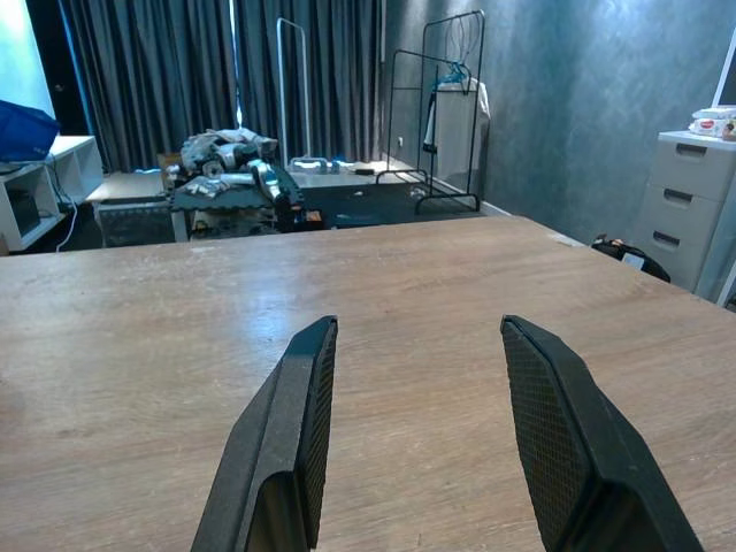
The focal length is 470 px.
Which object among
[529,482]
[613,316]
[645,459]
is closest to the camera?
[645,459]

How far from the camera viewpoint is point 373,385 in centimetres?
35.2

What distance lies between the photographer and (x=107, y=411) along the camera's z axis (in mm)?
325

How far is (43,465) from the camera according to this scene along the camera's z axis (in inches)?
10.98

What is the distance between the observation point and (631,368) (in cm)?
37.2

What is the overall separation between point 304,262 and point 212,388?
0.26 meters

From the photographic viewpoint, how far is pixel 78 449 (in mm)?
291

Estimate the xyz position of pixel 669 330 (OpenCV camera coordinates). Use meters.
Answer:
(0.279, 0.055, 0.431)

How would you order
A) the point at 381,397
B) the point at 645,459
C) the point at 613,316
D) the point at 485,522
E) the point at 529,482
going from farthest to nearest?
1. the point at 613,316
2. the point at 381,397
3. the point at 485,522
4. the point at 529,482
5. the point at 645,459

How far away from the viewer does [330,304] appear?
1.581 feet

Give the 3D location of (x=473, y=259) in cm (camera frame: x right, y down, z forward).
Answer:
(13.6, -1.5, 60.6)

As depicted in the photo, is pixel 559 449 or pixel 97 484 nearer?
pixel 559 449

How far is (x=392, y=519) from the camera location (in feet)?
0.80

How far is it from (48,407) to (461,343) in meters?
0.32

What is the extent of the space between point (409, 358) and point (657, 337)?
229 mm

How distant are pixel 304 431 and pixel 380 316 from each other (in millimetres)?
387

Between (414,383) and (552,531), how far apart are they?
0.915 feet

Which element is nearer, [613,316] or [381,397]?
[381,397]

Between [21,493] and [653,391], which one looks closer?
[21,493]

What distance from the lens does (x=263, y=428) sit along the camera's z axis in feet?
0.24

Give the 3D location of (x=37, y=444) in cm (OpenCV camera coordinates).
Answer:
(-20.9, 11.0, 29.5)

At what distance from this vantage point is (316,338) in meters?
0.09

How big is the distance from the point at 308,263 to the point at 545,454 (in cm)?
51.7
